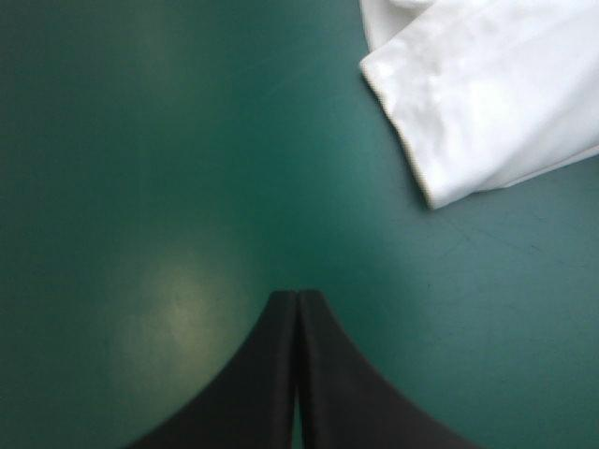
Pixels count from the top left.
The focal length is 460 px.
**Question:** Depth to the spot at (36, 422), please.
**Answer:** It's roughly 13.6 inches from the lens.

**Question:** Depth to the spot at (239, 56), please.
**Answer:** It's roughly 13.8 inches from the lens.

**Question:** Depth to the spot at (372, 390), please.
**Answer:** It's roughly 2.9 inches from the lens.

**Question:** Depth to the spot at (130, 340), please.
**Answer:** It's roughly 13.4 inches from the lens.

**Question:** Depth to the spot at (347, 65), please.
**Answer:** It's roughly 13.2 inches from the lens.

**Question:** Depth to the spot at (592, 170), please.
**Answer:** It's roughly 11.9 inches from the lens.

